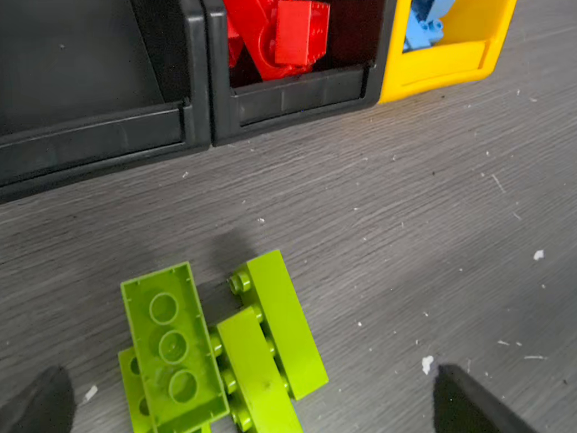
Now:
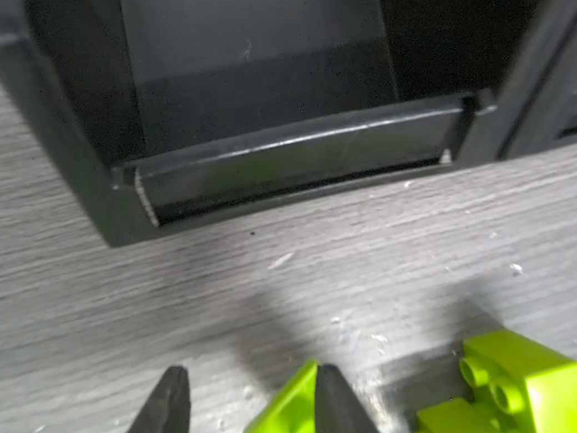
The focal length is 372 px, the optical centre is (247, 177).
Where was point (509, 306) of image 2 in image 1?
[260, 245]
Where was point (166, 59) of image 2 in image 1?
[5, 107]
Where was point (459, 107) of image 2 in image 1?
[177, 108]
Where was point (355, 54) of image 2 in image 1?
[140, 100]
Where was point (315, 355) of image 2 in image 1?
hidden
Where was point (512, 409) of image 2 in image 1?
[244, 286]
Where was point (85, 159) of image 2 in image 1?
out of view
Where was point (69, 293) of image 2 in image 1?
out of view
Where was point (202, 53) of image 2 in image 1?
[33, 102]
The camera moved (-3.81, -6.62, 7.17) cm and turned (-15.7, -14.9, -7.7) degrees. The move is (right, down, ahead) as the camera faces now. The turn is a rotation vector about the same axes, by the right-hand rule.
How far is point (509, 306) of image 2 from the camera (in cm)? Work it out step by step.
Match in image 1: (260, 245)
Lens distortion: small, but non-square pixels can throw off triangulation
Depth ≈ 14.7 cm
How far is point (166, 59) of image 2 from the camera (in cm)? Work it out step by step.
Match in image 1: (5, 107)
Lens distortion: small, but non-square pixels can throw off triangulation
Depth ≈ 13.9 cm
